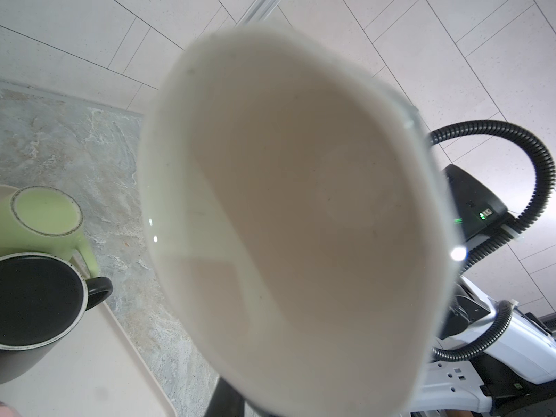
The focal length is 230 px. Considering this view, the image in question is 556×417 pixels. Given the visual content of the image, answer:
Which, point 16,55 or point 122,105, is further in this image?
point 122,105

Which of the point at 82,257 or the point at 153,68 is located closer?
the point at 82,257

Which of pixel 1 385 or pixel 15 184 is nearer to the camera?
pixel 1 385

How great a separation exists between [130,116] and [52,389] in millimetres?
566

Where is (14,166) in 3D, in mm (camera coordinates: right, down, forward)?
(-376, -57, 305)

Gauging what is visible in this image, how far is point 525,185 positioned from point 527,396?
18.85 inches

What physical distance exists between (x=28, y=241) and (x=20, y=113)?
30.4 cm

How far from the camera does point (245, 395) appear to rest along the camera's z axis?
0.205ft

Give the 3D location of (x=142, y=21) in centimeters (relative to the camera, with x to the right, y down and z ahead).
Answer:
(-27.6, -35.4, 47.1)

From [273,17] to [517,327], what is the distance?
769 mm

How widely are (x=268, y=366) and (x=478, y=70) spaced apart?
764 millimetres

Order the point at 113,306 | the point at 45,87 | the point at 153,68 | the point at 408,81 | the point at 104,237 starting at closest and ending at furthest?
the point at 113,306 < the point at 104,237 < the point at 45,87 < the point at 153,68 < the point at 408,81

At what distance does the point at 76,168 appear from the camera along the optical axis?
1.257 feet

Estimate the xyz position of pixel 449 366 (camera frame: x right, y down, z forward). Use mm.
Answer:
(257, 223, 360)

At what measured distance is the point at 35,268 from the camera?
187 mm

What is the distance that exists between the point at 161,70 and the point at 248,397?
0.718 metres

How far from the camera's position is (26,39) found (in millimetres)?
362

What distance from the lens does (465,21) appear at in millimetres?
578

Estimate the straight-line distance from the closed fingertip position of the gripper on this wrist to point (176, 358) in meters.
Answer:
0.339

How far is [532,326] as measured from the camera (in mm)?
293

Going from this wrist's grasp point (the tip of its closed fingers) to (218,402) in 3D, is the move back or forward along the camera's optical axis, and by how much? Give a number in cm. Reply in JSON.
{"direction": "back", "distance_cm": 3.2}

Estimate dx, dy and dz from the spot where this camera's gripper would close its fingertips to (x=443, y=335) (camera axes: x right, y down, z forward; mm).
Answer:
(176, 66, 155)

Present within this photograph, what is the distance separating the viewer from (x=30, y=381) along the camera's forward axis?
20.6cm

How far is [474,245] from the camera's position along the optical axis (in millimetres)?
205

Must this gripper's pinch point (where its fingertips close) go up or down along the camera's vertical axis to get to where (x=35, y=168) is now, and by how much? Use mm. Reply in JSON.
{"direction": "up", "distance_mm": 115}

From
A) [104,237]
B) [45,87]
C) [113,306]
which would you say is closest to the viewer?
[113,306]

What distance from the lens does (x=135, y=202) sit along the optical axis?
44.6 centimetres
